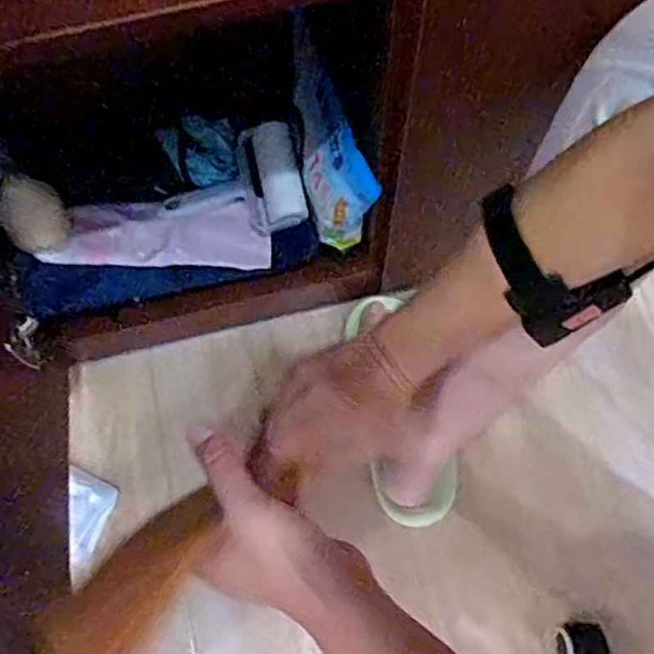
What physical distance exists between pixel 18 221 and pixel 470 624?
0.643 metres

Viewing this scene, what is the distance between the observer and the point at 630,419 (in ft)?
2.404

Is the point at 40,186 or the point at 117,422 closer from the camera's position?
the point at 40,186

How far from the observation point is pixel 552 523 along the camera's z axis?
0.709 m

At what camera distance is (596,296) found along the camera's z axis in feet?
1.319

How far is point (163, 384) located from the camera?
29.97 inches

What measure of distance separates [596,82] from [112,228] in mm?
496

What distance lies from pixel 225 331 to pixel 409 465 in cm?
29.1

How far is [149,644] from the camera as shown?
2.171 feet

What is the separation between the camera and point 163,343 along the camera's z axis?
2.513 feet

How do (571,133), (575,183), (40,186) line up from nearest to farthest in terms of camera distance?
1. (575,183)
2. (571,133)
3. (40,186)

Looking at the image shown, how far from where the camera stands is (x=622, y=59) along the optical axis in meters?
0.374

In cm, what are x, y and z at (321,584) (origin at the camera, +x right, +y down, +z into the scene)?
(-0.3, 13.4, 32.3)

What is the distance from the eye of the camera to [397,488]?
0.651 m

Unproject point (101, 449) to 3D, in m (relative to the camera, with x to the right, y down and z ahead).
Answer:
(-0.264, 0.143, 0.720)

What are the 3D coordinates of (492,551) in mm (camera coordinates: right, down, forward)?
(186, 252, 698)

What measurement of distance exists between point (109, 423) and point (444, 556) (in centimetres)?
41.7

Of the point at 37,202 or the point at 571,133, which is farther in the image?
the point at 37,202

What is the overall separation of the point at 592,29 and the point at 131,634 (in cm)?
69.6

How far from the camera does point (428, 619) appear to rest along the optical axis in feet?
2.164

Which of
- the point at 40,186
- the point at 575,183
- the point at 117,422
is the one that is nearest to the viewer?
the point at 575,183

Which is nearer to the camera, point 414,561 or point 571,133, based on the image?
point 571,133

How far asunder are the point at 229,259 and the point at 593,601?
544 mm
